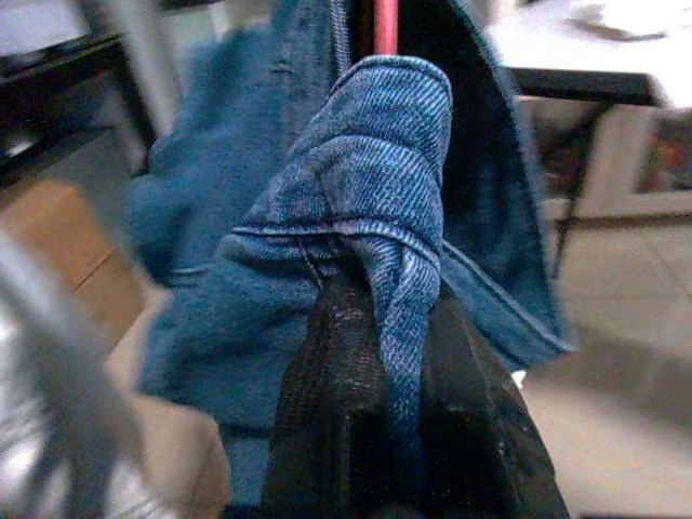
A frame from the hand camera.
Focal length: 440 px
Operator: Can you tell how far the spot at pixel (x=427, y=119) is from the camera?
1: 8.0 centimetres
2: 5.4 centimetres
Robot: 1
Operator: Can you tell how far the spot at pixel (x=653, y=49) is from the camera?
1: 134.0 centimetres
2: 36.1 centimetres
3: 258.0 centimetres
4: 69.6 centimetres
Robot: 2
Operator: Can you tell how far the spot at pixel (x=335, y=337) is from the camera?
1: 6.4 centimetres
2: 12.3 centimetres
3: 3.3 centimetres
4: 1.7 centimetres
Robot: 1
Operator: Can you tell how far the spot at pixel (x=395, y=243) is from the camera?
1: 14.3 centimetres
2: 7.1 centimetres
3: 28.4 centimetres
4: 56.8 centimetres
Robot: 2
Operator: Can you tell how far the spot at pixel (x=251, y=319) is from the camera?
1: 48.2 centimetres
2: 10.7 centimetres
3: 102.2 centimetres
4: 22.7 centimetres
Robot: 2
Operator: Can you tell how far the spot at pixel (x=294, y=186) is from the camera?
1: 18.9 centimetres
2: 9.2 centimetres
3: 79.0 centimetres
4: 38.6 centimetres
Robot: 2
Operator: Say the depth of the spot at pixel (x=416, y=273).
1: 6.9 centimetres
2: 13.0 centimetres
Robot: 1
